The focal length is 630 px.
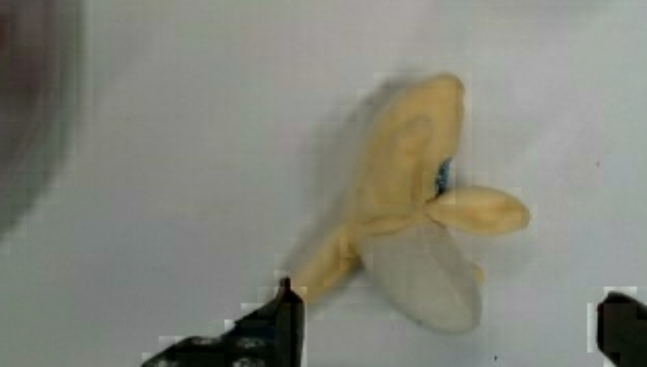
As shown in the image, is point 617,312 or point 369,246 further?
point 369,246

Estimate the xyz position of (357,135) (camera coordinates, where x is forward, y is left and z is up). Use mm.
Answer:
(288, -15, 22)

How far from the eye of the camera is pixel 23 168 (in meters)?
0.29

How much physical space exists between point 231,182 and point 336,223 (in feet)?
0.17

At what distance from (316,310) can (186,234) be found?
2.68 inches

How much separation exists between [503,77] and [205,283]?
0.16 m

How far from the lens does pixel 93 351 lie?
0.28m

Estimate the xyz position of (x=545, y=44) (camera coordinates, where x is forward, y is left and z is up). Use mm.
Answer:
(287, -99, 62)

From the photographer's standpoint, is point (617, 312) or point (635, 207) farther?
point (635, 207)

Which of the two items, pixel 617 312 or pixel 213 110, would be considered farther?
pixel 213 110

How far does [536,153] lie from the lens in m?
0.28

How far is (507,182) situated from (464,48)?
64mm

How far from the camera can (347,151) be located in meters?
0.29

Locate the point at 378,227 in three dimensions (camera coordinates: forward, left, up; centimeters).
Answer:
(26.7, -2.3, -1.9)

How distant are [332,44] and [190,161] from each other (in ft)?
0.28

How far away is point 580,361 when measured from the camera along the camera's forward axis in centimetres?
26.6

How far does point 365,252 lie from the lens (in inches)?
10.59

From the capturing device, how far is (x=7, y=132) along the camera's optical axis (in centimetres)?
29.5

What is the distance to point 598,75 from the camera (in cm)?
28.5

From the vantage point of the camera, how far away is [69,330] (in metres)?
0.28

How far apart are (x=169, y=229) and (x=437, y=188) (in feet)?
0.40
